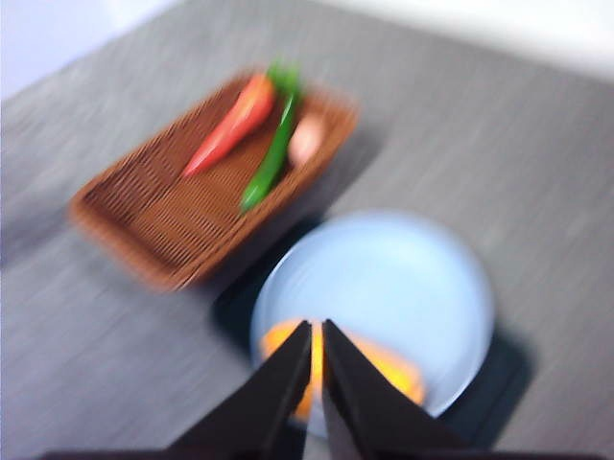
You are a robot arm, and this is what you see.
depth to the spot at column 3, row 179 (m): 0.590
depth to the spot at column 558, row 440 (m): 0.324
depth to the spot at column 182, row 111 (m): 0.640
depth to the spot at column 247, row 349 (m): 0.392
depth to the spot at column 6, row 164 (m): 0.611
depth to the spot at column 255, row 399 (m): 0.079
